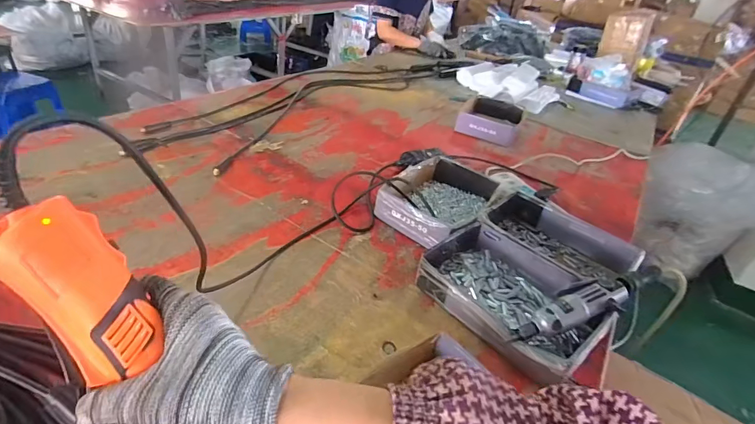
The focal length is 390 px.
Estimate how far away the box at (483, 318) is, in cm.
62.1
